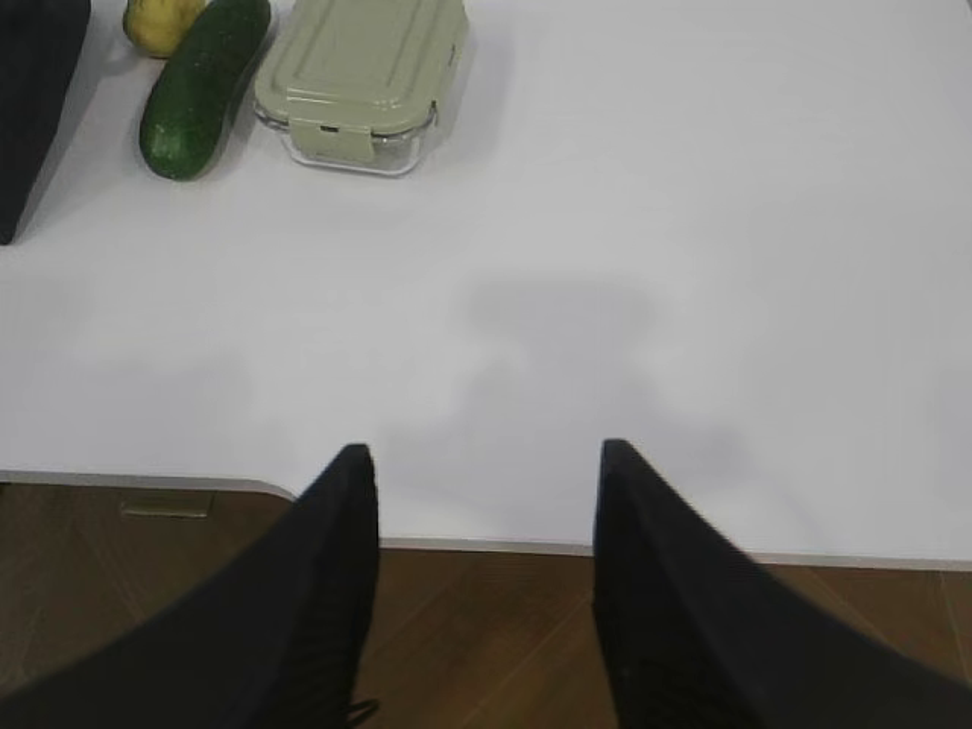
- From the camera's view, which side of the green cucumber should I push, right or left, to slide it away from the green lid?
(a) left
(b) right
- b
- If this photo were rotated 180 degrees, which side of the green cucumber would the green lid be on: right or left?
(a) right
(b) left
- b
